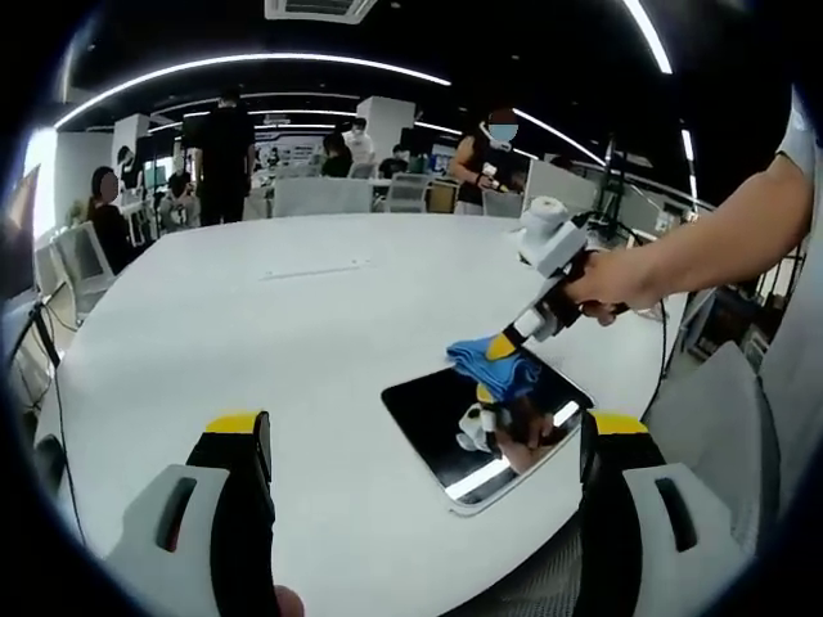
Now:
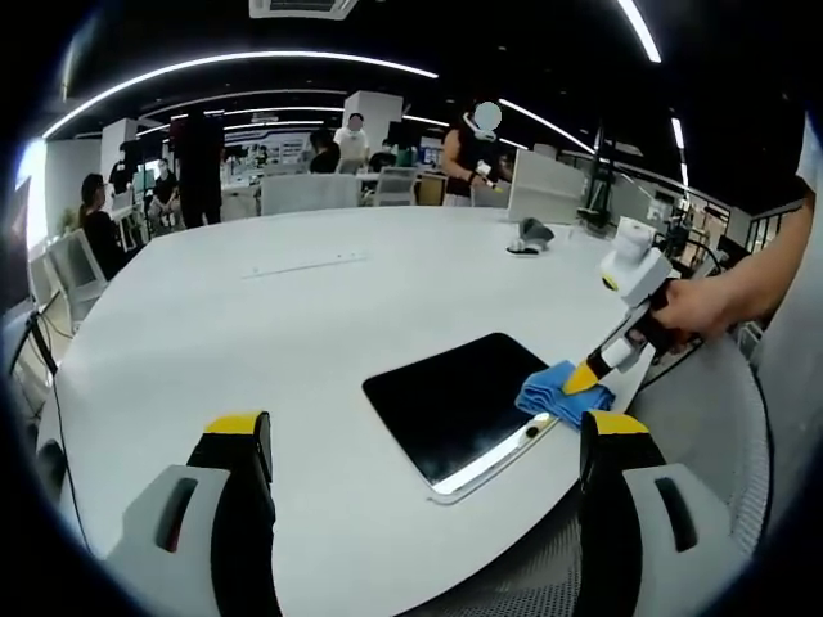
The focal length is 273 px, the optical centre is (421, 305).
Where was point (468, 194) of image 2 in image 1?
[480, 203]
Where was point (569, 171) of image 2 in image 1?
[579, 182]
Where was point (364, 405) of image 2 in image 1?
[383, 415]
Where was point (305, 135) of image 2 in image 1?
[317, 139]
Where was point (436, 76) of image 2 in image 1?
[449, 83]
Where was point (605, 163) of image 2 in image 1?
[615, 175]
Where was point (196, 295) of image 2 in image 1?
[206, 294]
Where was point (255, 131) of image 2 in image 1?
[266, 133]
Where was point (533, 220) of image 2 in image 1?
hidden
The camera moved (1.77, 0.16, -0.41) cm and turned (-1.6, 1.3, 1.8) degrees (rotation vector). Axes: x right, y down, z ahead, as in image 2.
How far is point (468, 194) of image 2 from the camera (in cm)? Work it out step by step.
In image 1: (480, 203)
Lens distortion: too large to triangulate
Depth ≈ 170.2 cm
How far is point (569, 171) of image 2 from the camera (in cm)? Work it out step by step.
In image 1: (579, 182)
Lens distortion: too large to triangulate
Depth ≈ 130.0 cm
